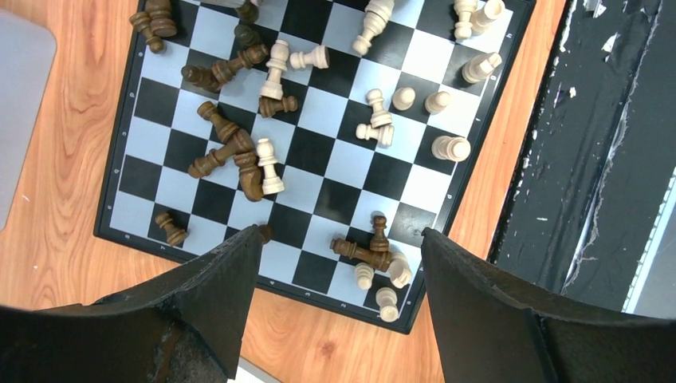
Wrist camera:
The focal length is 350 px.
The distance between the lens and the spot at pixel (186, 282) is nine centimetres.
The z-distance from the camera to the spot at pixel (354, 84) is twenty-six centimetres.
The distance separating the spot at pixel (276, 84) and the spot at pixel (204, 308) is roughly twenty centimetres.
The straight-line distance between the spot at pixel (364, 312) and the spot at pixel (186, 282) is twenty-three centimetres.
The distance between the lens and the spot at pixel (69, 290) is thirty-two centimetres.
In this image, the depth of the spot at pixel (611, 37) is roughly twenty-seven centimetres.
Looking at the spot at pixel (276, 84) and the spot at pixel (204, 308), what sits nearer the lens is the spot at pixel (204, 308).
